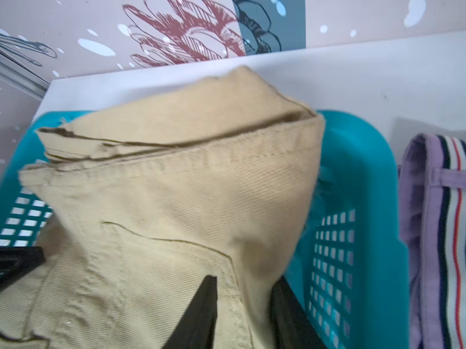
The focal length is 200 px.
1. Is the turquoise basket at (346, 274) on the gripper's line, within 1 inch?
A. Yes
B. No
B
